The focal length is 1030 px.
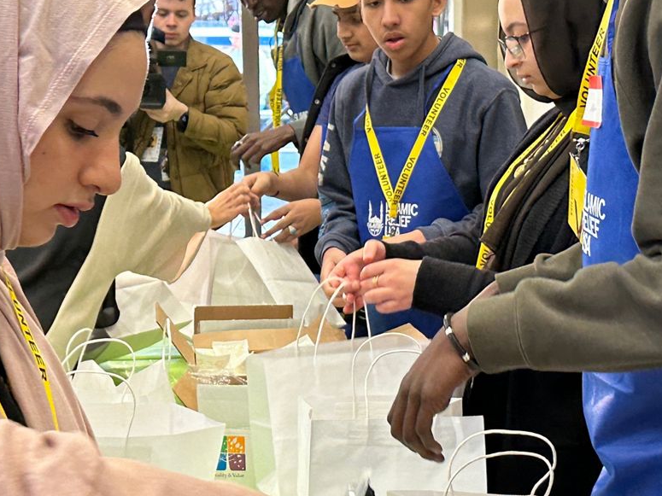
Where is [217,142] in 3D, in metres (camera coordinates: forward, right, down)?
(4.71, -0.52, -0.49)

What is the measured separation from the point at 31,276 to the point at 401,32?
44.0 inches

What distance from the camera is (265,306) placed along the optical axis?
8.08ft

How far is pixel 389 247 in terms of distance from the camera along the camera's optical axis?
7.26 feet

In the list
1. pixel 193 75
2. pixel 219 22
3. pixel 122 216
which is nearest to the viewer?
pixel 122 216

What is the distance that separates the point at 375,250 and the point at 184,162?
2.91 m

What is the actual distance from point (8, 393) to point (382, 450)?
694 millimetres

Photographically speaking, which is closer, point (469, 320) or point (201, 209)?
point (469, 320)

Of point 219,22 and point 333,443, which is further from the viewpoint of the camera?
point 219,22

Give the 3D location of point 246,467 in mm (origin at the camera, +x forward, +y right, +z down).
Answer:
(1894, -156, 404)

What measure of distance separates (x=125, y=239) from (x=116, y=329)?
301 mm

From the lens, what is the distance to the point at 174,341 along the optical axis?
2.23 meters

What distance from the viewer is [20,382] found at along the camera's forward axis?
1039 millimetres

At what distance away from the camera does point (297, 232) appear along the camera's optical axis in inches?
123

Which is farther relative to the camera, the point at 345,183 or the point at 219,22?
the point at 219,22

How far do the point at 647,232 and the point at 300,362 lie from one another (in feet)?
2.84

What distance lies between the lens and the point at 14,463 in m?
0.57

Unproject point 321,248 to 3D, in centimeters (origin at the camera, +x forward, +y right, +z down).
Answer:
(288, -3, 0)

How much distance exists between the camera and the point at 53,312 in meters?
2.50

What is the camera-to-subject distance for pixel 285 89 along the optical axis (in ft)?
13.9

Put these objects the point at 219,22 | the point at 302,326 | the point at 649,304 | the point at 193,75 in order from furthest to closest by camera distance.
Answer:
the point at 219,22 → the point at 193,75 → the point at 302,326 → the point at 649,304

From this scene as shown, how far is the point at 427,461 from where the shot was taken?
61.4 inches

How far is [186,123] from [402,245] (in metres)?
2.60
